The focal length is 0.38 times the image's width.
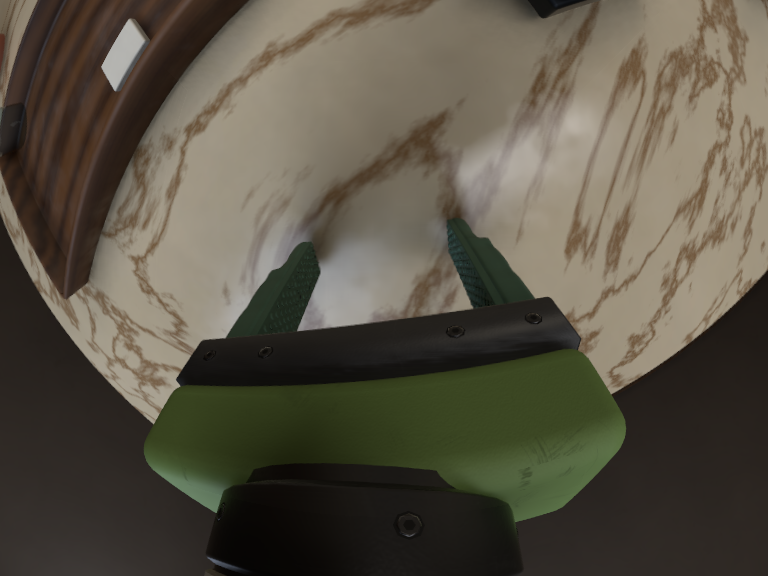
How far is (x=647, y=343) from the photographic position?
8.23 inches

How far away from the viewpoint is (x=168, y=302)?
0.774 feet

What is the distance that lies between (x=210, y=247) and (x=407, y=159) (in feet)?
0.531

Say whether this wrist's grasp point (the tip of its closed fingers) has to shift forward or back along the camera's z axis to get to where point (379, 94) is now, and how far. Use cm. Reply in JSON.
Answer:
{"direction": "back", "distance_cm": 4.4}

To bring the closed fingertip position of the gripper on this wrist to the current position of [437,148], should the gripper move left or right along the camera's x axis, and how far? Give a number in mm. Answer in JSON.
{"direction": "right", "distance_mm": 33}

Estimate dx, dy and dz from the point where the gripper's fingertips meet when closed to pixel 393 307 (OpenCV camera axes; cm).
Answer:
(0.9, 4.1, 2.8)

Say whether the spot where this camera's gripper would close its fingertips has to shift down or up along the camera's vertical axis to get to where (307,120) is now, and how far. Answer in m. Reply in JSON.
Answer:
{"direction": "up", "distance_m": 0.074}

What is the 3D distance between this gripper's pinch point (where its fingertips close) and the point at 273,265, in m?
0.082

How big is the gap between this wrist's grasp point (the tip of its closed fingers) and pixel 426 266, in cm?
3.4

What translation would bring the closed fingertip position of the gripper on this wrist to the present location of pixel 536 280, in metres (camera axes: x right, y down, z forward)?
(0.111, 0.021, 0.006)

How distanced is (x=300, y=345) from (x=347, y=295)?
13.7 cm

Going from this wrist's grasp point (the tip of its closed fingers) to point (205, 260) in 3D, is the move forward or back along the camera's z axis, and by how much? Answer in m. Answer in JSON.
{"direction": "forward", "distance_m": 0.023}

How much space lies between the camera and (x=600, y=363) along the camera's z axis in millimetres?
226

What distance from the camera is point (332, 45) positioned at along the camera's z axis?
0.125 m

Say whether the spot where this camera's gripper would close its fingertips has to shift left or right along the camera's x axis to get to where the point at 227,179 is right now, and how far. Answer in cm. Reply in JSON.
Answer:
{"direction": "left", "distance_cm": 10.6}

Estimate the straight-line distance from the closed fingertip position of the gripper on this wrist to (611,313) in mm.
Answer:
204

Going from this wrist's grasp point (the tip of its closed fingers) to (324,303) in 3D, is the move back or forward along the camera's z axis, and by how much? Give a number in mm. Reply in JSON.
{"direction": "forward", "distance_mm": 32}

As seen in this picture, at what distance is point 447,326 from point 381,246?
0.407 ft

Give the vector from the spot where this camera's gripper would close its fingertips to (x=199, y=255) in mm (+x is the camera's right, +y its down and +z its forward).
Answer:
(-149, 0, 21)

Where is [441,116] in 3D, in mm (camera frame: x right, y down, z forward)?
(33, -97, 143)
